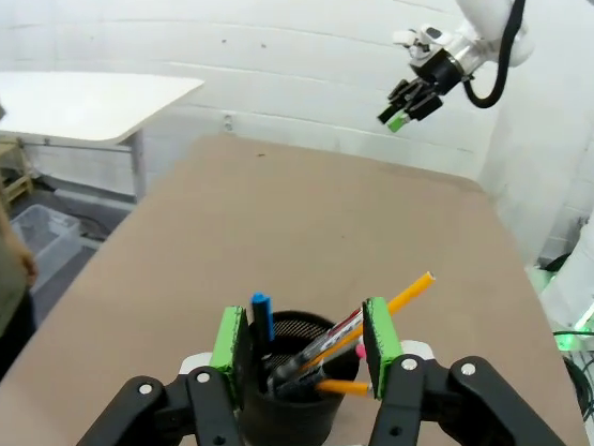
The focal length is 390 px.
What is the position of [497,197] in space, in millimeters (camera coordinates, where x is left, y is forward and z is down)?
(-953, 1677, -116)

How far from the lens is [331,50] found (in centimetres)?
151.0

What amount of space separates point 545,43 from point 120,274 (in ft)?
5.692

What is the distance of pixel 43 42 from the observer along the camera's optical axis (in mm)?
1594

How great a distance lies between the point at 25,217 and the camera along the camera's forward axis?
1.648 m

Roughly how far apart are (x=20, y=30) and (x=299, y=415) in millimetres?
2336

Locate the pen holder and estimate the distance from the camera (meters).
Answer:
(291, 382), 0.252 meters

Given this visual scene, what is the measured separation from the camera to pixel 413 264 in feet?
1.645

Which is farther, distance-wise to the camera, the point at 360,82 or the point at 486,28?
the point at 360,82

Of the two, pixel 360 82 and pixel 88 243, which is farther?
pixel 88 243

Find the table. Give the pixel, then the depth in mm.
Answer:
[269,222], 546 mm

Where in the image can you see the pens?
[360,325]

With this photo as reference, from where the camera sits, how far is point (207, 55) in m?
1.588

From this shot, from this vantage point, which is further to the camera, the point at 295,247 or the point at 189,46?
the point at 189,46

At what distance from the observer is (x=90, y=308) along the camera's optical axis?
14.56 inches

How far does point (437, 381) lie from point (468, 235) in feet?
1.765

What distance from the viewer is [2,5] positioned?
147.1 centimetres

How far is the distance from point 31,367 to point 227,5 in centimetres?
157.6

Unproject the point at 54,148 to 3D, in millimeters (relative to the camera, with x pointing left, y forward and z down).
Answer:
(1469, 1998, -446)

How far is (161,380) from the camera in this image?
12.49 inches
